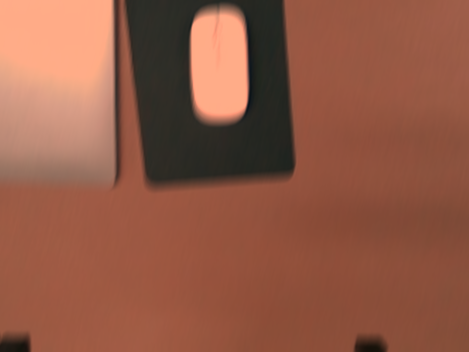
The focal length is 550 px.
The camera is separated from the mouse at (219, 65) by 22.0 inches.
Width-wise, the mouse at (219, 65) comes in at 2.3 inches.
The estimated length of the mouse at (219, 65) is 4.5 inches.
